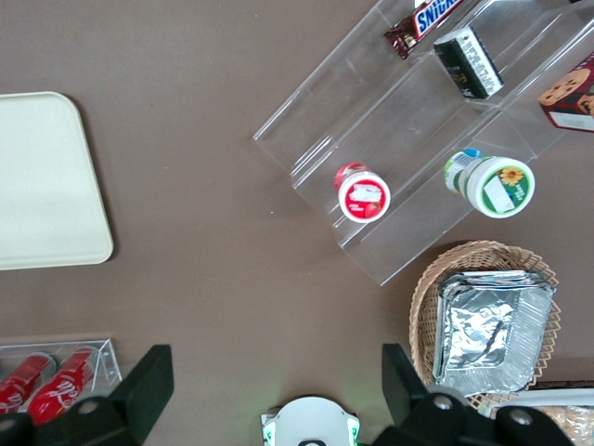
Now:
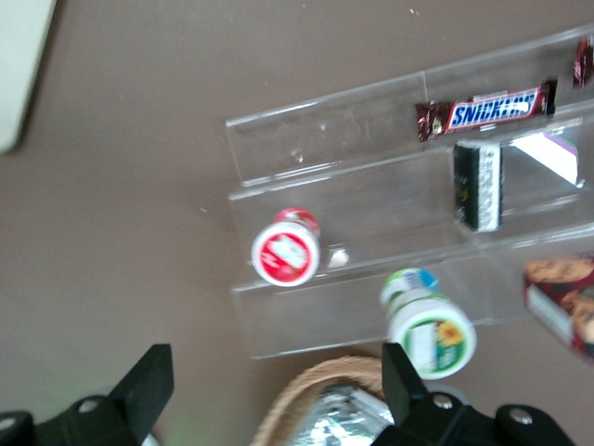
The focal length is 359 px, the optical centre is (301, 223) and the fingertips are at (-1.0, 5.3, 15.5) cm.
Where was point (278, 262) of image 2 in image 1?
[362, 205]
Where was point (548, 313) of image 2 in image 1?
[574, 120]
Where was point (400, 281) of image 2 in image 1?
[454, 165]
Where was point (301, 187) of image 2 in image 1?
[338, 148]
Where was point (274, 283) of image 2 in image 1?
[368, 222]
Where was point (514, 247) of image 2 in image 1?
[523, 90]
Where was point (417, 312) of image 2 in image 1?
[481, 175]
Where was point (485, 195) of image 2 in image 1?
[479, 67]
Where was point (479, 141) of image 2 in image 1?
[451, 32]
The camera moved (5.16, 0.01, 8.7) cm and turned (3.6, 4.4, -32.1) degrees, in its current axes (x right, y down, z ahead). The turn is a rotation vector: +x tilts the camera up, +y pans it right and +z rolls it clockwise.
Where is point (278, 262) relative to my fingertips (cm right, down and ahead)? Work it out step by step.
In image 1: (362, 205)
Lens distortion: small
Without the rotation = (362, 205) rotated by (-3.6, -4.4, 32.1) degrees = (330, 254)
Parallax in x = 330 - 278 = 52 px
Pixels from centre = 330 - 301 = 29 px
Depth = (focal length * move right - pixels from centre * move ahead) / parallax = (359 * 5.16 - 29 * 8.7) / 52 = (1852.44 - 252.3) / 52 = 1600.14 / 52 = 30.8 cm
Right of the camera = (x - centre x) * depth / focal length = (278 - 301) * 30.8 / 359 = -2.0 cm
Down from the camera = (y - centre y) * depth / focal length = (262 - 223) * 30.8 / 359 = 3.3 cm
From the fingertips = (right, down, depth) - fingertips = (-2.0, 3.3, 30.8) - (-1.0, 5.3, 15.5) = (-1.0, -2.0, 15.3) cm
Between the fingers? no
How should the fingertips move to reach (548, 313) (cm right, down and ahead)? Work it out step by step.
In image 1: (574, 120)
Lens distortion: small
Without the rotation = (574, 120) rotated by (-3.6, -4.4, 32.1) degrees = (539, 291)
Parallax in y = 291 - 313 = -22 px
Pixels from centre = 291 - 223 = 68 px
Depth = (focal length * move down - pixels from centre * move ahead) / parallax = (359 * 0.01 - 68 * 8.7) / (-22) = (3.59 - 591.6) / (-22) = -588.01 / (-22) = 26.7 cm
Right of the camera: about 18.6 cm
Down from the camera: about 6.8 cm
From the fingertips = (right, down, depth) - fingertips = (18.6, 6.8, 26.7) - (-1.0, 5.3, 15.5) = (19.6, 1.5, 11.2) cm
Between the fingers? no
